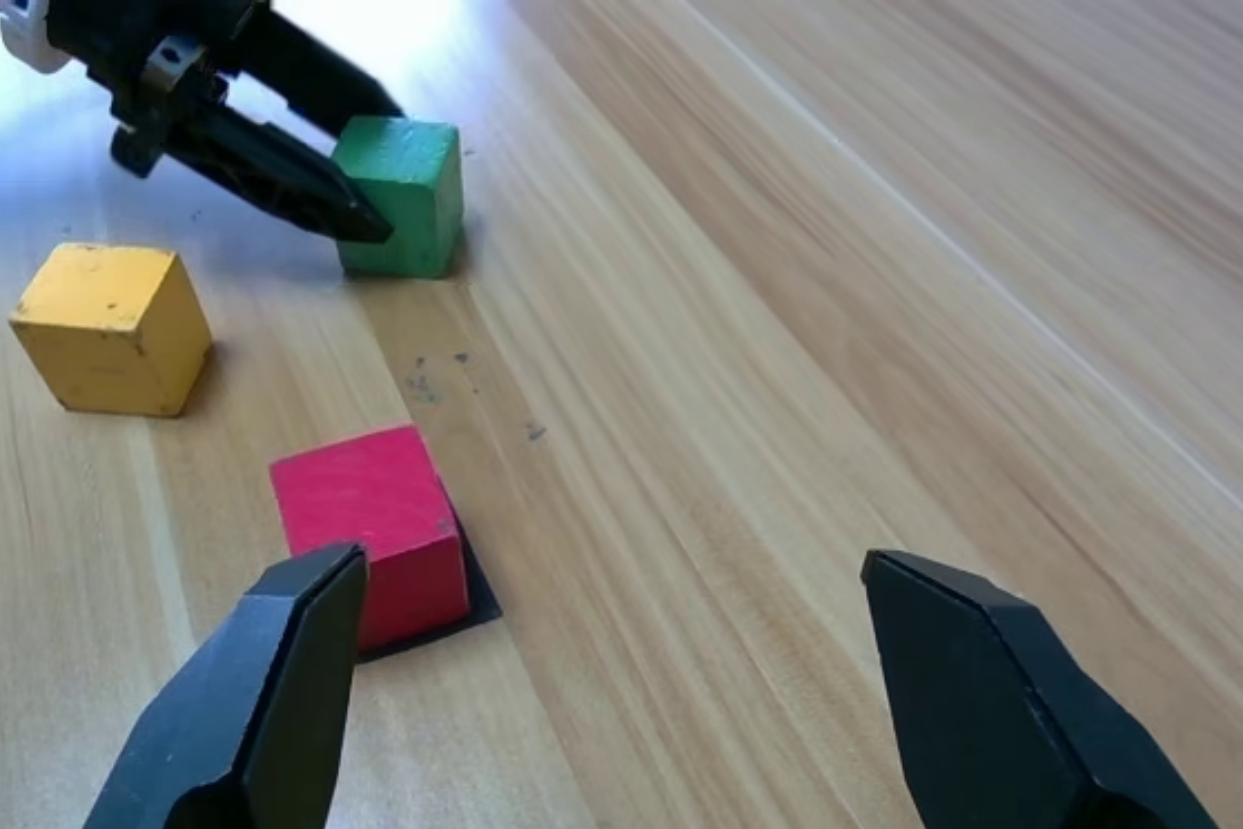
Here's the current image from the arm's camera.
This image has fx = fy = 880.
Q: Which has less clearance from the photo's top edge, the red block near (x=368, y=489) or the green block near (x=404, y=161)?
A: the green block
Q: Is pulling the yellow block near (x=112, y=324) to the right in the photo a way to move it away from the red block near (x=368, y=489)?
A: no
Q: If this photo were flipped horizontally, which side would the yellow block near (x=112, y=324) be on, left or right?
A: right
